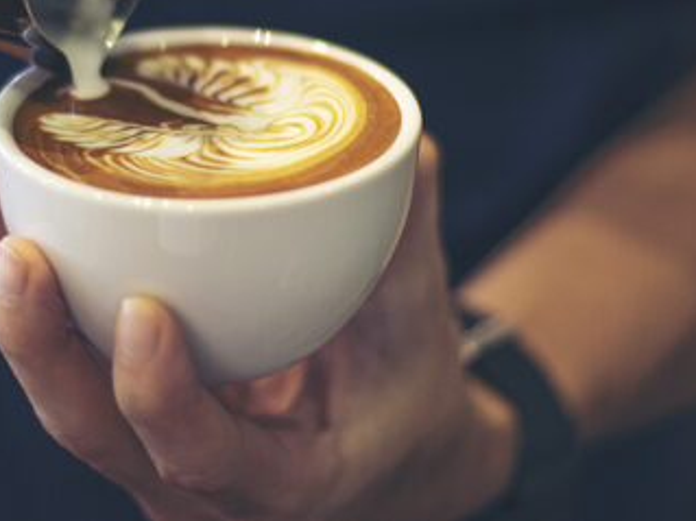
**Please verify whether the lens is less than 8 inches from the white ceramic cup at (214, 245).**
no

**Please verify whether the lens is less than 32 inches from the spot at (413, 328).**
yes

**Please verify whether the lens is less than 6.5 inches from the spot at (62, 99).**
no

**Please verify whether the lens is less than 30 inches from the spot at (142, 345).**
yes

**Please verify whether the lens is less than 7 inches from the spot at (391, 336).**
no

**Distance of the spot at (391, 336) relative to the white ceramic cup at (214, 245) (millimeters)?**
That's roughly 69 millimeters.

